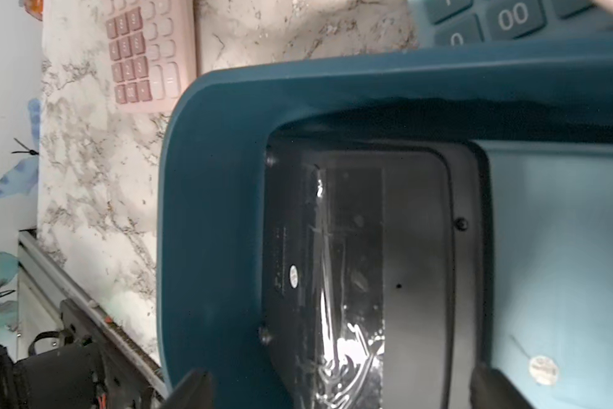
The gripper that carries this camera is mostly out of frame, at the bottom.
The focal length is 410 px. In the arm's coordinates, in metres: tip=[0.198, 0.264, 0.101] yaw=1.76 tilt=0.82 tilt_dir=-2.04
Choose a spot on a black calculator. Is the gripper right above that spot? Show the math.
Black calculator: at (377, 282)
Going straight down, the gripper lands at: (430, 335)
Error right in the picture ≈ -0.019 m
Error up in the picture ≈ 0.013 m
Picture right, in the arm's axes = (cos(yaw), sin(yaw)) = (cos(1.76), sin(1.76)) = (-0.188, 0.982)
Picture up, in the arm's axes = (-sin(yaw), cos(yaw)) = (-0.982, -0.188)
Move = error right * picture right + error up * picture up = -0.019 * (-0.188, 0.982) + 0.013 * (-0.982, -0.188) = (-0.009, -0.021) m
New position = tip + move = (0.198, 0.264) + (-0.009, -0.021) = (0.189, 0.243) m
Distance to move = sqrt((-0.009)^2 + (-0.021)^2) = 0.023 m
Lined up (within 0.02 m)? 0.023 >= 0.02, so no
